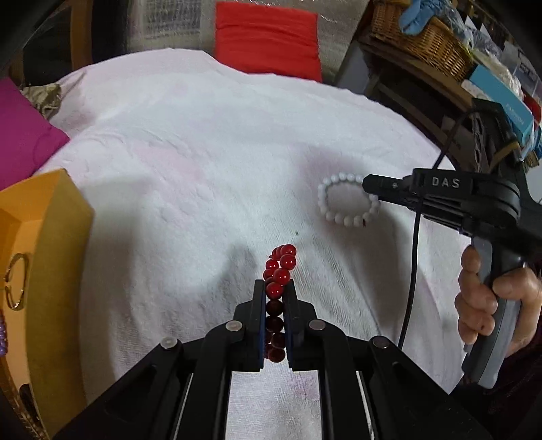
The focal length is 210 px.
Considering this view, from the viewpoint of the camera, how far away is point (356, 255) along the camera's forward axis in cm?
18.2

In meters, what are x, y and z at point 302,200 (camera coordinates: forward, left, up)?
(0.204, -0.032, 0.032)

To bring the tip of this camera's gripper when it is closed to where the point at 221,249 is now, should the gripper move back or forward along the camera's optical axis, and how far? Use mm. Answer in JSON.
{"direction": "forward", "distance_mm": 31}

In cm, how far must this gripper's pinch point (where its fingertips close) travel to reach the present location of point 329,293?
5.7

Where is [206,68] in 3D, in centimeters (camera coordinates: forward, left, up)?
(31.9, 13.5, 34.3)

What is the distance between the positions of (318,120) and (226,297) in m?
0.31

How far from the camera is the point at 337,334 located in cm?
7.1

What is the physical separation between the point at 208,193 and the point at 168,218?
45 mm

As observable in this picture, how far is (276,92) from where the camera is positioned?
1.138ft

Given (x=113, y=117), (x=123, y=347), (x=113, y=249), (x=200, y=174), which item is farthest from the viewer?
(x=113, y=117)

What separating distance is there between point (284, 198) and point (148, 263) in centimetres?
13.6

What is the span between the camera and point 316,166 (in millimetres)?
230

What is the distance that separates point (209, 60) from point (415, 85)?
102.2 cm

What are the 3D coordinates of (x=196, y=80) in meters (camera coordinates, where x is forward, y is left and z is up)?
(0.310, 0.145, 0.298)

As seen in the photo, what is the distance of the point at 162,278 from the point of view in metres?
0.14

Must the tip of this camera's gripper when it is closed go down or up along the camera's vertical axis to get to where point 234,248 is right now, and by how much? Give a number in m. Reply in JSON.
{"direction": "up", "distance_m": 0.022}

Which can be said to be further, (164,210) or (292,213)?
(292,213)

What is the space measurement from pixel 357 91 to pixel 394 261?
115.5cm

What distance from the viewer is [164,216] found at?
0.16 metres

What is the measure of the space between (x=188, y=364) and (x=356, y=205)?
0.669 ft

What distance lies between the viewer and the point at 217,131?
239mm

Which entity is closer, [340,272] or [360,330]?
[360,330]

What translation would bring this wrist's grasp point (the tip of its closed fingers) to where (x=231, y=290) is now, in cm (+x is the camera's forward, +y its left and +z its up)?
(1.5, 2.8, -0.7)

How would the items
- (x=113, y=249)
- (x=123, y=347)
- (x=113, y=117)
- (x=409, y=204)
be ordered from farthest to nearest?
(x=113, y=117) → (x=409, y=204) → (x=113, y=249) → (x=123, y=347)

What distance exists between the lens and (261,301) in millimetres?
96

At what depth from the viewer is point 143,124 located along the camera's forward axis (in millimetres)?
234

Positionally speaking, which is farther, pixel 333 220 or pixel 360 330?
pixel 333 220
